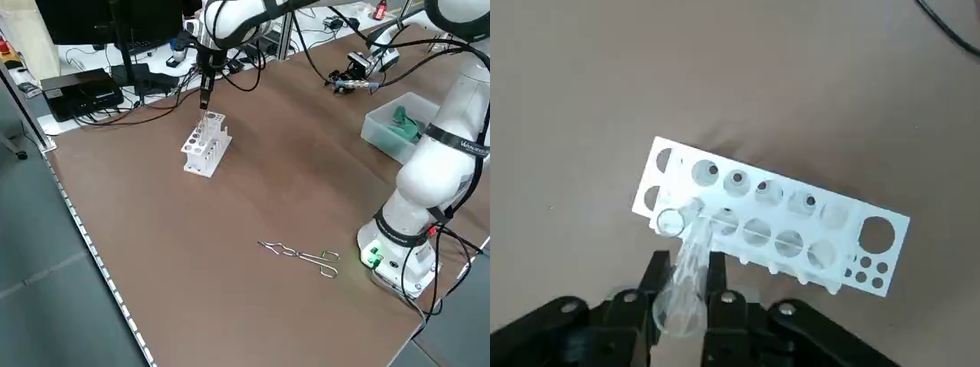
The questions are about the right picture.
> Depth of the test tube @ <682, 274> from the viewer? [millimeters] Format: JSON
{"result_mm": 133}
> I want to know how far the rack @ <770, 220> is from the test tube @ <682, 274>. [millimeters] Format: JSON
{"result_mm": 166}
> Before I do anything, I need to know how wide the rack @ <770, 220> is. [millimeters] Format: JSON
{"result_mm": 78}
